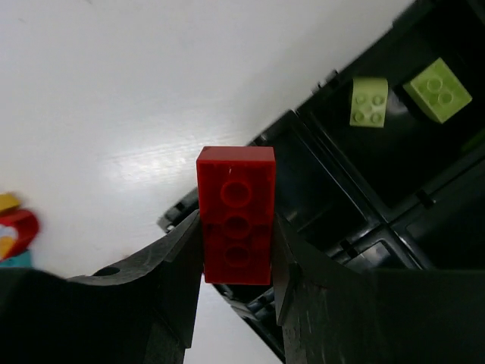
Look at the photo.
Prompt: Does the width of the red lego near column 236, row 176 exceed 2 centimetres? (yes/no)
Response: Yes

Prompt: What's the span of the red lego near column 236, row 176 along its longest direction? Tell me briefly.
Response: Best guess, 6.7 centimetres.

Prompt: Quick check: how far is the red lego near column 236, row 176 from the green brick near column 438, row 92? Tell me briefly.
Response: That's roughly 23.7 centimetres.

